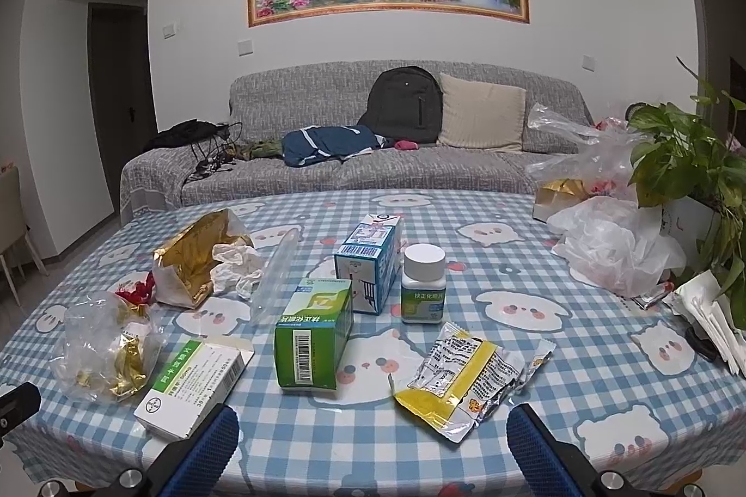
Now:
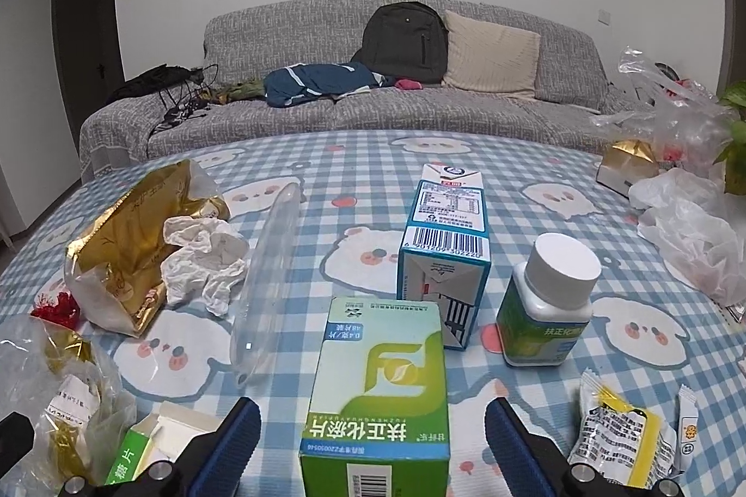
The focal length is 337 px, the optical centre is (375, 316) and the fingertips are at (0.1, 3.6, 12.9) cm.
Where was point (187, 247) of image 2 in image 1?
[227, 262]
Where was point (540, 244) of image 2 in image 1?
[408, 247]
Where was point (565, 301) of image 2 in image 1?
[421, 276]
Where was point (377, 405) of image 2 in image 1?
[310, 311]
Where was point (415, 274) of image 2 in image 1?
[343, 268]
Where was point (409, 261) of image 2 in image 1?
[339, 260]
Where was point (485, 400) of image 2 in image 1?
[384, 337]
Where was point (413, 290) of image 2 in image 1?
[343, 277]
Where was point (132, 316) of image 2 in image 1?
[191, 297]
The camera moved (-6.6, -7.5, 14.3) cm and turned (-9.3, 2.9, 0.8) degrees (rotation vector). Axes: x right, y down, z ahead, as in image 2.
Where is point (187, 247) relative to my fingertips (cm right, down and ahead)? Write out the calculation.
In image 1: (227, 262)
Lens distortion: noticeable, but triangulation still works here
With the camera's turn undone = (227, 262) rotated by (9.3, -2.9, -0.8) degrees = (198, 204)
Parallax in y = 204 - 247 = -43 px
Pixels from centre = 204 - 316 = -112 px
Depth = (focal length * move down - pixels from centre * move ahead) / parallax = (337 * (-7.5) - (-112) * 14.3) / (-43) = (-2527.5 - (-1601.6)) / (-43) = -925.9 / (-43) = 21.5 cm
Right of the camera: about -13.8 cm
Down from the camera: about -5.1 cm
From the fingertips = (right, down, depth) - fingertips = (-13.8, -5.1, 21.5) - (0.1, 3.6, 12.9) = (-13.9, -8.7, 8.6) cm
Between the fingers? no
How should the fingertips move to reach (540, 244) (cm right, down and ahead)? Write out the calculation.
In image 1: (408, 247)
Lens distortion: too large to triangulate
Estimated depth: about 14.5 cm
Right of the camera: about 7.9 cm
Down from the camera: about -3.4 cm
From the fingertips = (right, down, depth) - fingertips = (7.9, -3.4, 14.5) - (0.1, 3.6, 12.9) = (7.8, -7.0, 1.6) cm
Between the fingers? no
